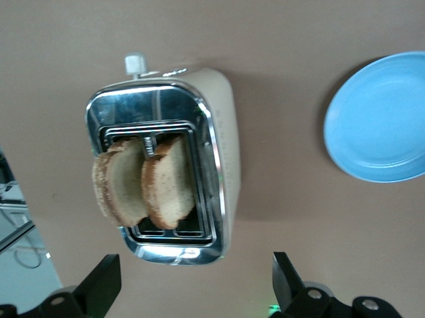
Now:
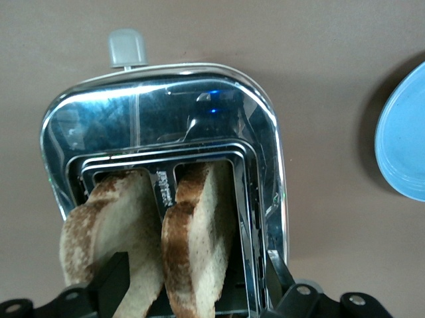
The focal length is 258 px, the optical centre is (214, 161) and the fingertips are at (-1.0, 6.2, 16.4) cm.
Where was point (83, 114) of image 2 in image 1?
[106, 104]
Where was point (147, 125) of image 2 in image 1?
[138, 111]
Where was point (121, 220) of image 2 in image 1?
[125, 163]
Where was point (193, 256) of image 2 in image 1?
[159, 183]
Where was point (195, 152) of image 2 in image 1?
[165, 127]
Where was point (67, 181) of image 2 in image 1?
[98, 140]
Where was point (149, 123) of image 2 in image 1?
[139, 110]
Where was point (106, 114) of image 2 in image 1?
[118, 104]
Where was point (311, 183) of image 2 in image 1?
[279, 160]
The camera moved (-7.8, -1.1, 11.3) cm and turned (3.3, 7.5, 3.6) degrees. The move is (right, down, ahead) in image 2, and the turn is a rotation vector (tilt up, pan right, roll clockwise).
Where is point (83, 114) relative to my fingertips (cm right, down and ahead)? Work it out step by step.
In image 1: (106, 104)
Lens distortion: small
With the camera's turn undone = (106, 104) rotated by (-3.3, -7.5, -3.6) degrees = (62, 124)
Parallax in x = 62 - 83 = -21 px
Pixels from centre = 62 - 214 = -152 px
Depth = (focal length × move right - pixels from centre × move ahead) / parallax = (258 × (-7.8) - (-152) × 11.3) / (-21) = (-2012.4 - (-1717.6)) / (-21) = -294.8 / (-21) = 14.0 cm
Right of the camera = (x - centre x) × depth / focal length = (83 - 214) × 14.0 / 258 = -7.1 cm
Down from the camera = (y - centre y) × depth / focal length = (114 - 161) × 14.0 / 258 = -2.6 cm
Offset = (right, down, depth) - fingertips = (-7.1, -2.6, 14.0) - (-1.0, 6.2, 16.4) = (-6.1, -8.8, -2.4) cm
Is that point where the fingertips would close? no
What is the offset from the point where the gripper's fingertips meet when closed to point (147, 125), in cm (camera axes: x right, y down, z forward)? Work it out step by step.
In image 1: (138, 111)
Lens distortion: small
With the camera's turn undone = (138, 111) rotated by (-3.3, -7.5, -3.6) degrees = (98, 130)
Parallax in x = 98 - 147 = -49 px
Pixels from centre = 98 - 214 = -116 px
Depth = (focal length × move right - pixels from centre × move ahead) / parallax = (258 × (-7.8) - (-116) × 11.3) / (-49) = (-2012.4 - (-1310.8)) / (-49) = -701.6 / (-49) = 14.3 cm
Right of the camera = (x - centre x) × depth / focal length = (147 - 214) × 14.3 / 258 = -3.7 cm
Down from the camera = (y - centre y) × depth / focal length = (125 - 161) × 14.3 / 258 = -2.0 cm
Offset = (right, down, depth) - fingertips = (-3.7, -2.0, 14.3) - (-1.0, 6.2, 16.4) = (-2.7, -8.2, -2.1) cm
Is that point where the fingertips would close? no
